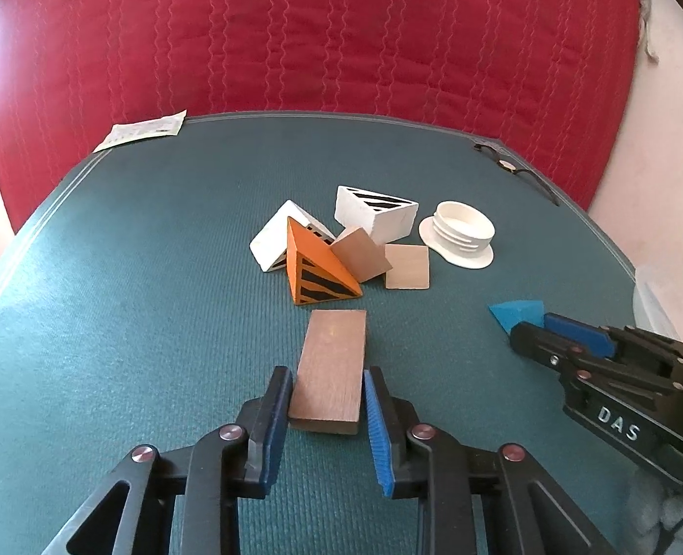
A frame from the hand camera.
| the spot at (174, 429) distance from viewpoint | 10.6 cm |
| the orange wedge at (317, 270) distance from viewpoint | 14.9 cm |
| the brown slab at (331, 367) distance from viewpoint | 11.8 cm |
| the spot at (472, 276) distance from viewpoint | 20.6 cm |
| the green desk at (132, 318) distance from viewpoint | 14.2 cm |
| the spot at (99, 117) distance from viewpoint | 37.4 cm |
